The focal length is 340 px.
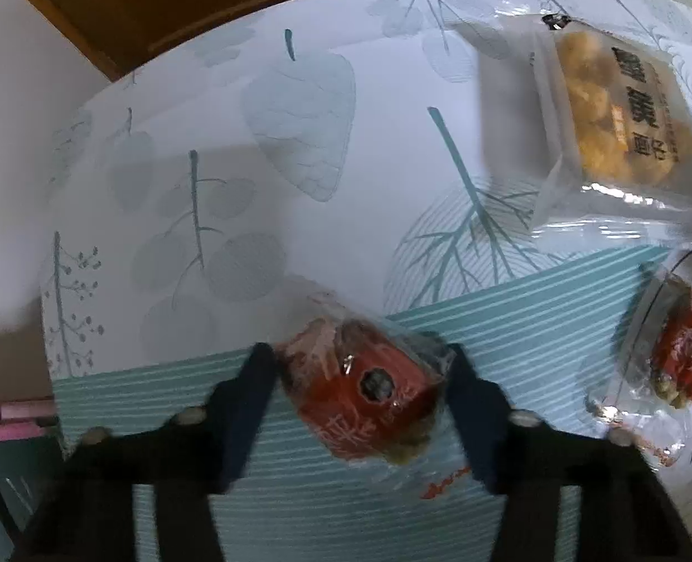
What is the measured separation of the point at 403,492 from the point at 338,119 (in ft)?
0.538

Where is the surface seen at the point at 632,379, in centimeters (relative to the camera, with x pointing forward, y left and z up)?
(10.9, -12.7, -4.6)

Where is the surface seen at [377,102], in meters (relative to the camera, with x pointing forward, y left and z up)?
(0.143, -0.015, 0.083)

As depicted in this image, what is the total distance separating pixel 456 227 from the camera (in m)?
0.130

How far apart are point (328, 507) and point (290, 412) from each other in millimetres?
46

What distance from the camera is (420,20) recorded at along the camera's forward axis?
0.488ft

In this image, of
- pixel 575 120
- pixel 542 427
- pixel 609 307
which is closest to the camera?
pixel 542 427

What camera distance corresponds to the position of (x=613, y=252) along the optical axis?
11.8cm

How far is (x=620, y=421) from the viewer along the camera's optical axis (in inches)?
4.22

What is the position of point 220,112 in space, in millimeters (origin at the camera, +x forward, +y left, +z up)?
(156, 66, 88)

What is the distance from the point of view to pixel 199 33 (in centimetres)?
82.6

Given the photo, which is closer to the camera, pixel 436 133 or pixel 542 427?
pixel 542 427

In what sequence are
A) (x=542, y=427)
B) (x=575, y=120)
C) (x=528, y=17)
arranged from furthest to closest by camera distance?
(x=528, y=17) → (x=575, y=120) → (x=542, y=427)

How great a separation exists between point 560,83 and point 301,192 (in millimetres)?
117

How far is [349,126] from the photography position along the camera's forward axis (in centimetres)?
14.3

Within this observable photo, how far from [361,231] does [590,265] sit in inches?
3.97

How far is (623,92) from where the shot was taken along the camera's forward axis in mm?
86

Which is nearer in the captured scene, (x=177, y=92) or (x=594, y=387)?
(x=594, y=387)

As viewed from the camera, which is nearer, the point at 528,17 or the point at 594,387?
the point at 594,387

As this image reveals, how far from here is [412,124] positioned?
13.9 centimetres

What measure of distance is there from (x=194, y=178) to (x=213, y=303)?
2.48 inches

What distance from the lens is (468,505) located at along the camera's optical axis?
11.4 cm
